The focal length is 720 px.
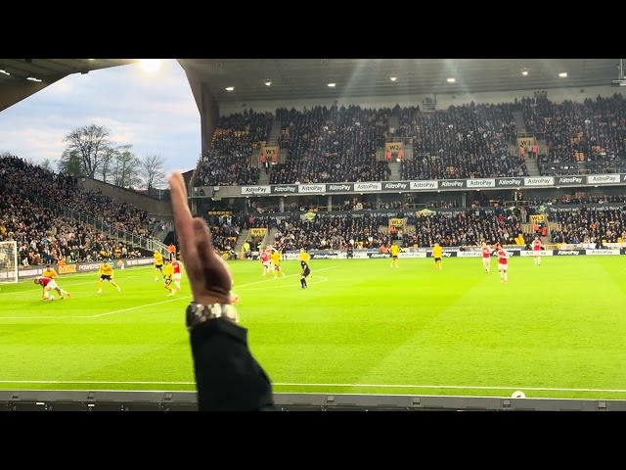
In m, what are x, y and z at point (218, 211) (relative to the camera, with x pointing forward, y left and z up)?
(46.22, 6.07, 1.54)

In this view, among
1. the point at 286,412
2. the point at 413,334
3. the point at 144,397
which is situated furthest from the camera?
the point at 413,334

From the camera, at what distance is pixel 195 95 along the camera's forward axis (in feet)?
151

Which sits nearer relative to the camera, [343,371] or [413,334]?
[343,371]

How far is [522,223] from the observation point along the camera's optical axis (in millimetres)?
48938

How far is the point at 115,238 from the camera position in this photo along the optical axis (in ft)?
144

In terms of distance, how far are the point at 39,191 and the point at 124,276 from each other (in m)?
10.8

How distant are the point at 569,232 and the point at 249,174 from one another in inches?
880

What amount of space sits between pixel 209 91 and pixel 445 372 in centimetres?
4235

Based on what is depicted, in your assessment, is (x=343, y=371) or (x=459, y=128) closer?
(x=343, y=371)

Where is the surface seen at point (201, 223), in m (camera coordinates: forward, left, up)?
(3.26, 0.51, 0.05)

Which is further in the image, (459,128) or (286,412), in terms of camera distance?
(459,128)

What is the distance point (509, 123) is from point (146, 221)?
2877 cm

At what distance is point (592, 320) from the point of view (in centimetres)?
1767

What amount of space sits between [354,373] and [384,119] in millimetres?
44665

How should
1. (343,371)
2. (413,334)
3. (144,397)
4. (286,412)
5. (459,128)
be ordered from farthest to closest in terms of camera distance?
(459,128) > (413,334) > (343,371) > (144,397) > (286,412)

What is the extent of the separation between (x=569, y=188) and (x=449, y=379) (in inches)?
1634

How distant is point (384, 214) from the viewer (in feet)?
165

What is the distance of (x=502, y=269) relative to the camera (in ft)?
88.0

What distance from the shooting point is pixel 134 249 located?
44719 mm

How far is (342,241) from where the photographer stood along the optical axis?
50000 mm

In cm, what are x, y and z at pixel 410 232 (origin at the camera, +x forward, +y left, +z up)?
(4894, -663, 17)

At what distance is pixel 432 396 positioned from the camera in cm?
965
